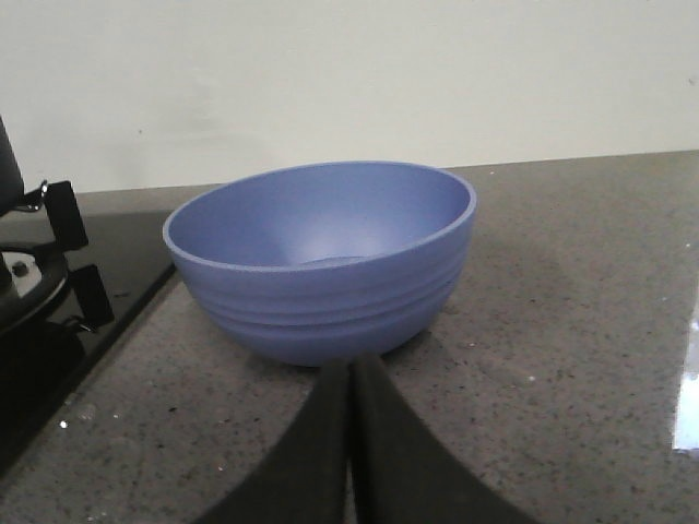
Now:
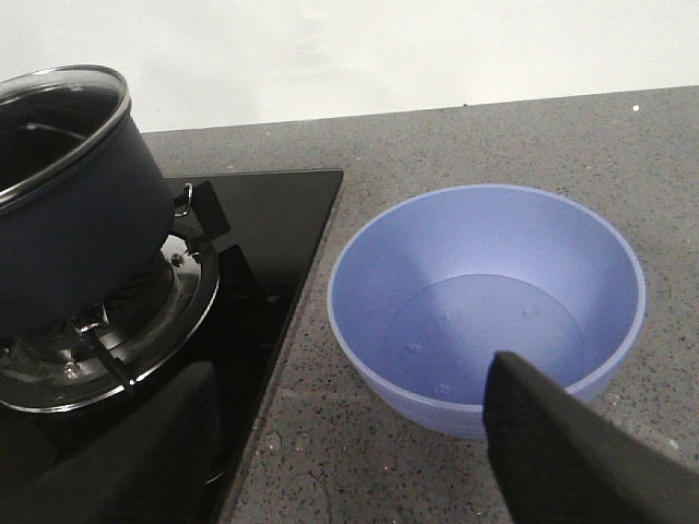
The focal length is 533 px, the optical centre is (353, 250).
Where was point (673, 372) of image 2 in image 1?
[524, 324]
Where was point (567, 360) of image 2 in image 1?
hidden
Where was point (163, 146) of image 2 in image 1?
hidden
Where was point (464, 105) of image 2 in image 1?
hidden
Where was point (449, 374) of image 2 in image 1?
hidden
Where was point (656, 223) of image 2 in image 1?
[508, 232]
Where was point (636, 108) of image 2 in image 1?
[492, 173]
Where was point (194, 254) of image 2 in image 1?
[41, 263]
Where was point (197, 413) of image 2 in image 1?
on the gripper
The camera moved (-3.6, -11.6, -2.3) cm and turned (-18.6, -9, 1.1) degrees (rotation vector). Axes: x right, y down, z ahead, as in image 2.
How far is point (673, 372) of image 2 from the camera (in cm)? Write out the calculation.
Same point in image 1: (524, 324)
Lens distortion: small
Corrected for the turn = (524, 324) rotated by (18.6, 9, -1.1) degrees = (625, 144)
Parallax in y = 144 - 372 = -228 px
Pixels from centre = 144 - 250 = -106 px
Depth = (focal length × move down - pixels from centre × move ahead) / parallax = (533 × (-11.6) - (-106) × (-2.3)) / (-228) = (-6182.8 - 243.8) / (-228) = -6426.6 / (-228) = 28.2 cm
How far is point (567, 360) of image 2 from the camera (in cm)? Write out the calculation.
Same point in image 1: hidden, so can't triangulate
Depth by eye ≈ 28.5 cm
